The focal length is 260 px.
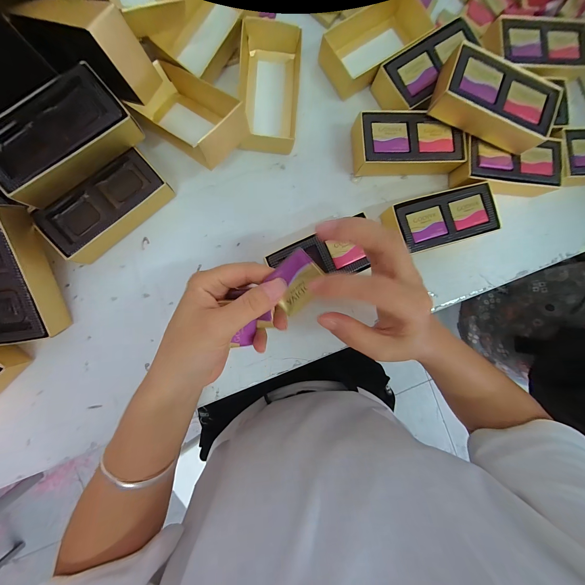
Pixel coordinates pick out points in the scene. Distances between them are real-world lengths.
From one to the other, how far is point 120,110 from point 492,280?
1.376ft

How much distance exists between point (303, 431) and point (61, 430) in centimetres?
24.6

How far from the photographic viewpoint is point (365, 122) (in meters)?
0.267

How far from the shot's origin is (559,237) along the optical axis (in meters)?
0.317

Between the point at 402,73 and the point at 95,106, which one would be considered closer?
the point at 95,106

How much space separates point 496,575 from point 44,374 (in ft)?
1.268

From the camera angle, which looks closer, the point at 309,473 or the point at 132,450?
the point at 132,450

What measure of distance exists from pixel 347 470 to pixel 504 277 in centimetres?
28.8

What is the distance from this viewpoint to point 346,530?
177 millimetres

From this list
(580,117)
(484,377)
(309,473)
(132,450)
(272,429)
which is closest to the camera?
(132,450)

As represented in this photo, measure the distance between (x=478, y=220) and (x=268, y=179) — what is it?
232 millimetres

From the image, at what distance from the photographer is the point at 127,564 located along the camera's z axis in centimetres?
19.4

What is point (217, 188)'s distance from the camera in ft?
0.915

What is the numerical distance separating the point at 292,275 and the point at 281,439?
195mm

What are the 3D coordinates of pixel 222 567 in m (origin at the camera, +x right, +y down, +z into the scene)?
(-0.045, 0.176, 0.164)

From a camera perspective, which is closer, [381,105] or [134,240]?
[134,240]

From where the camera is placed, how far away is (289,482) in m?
0.214

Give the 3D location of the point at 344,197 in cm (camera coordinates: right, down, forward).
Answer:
(6.0, -11.0, 29.5)

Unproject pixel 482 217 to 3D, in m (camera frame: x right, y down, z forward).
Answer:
(0.205, -0.081, 0.277)

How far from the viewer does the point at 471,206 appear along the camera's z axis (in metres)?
0.277

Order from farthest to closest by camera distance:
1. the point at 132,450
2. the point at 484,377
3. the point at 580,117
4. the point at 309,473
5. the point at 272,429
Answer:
the point at 580,117 > the point at 272,429 > the point at 484,377 > the point at 309,473 > the point at 132,450

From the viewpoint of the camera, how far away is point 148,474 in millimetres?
201

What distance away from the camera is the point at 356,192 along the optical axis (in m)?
0.297
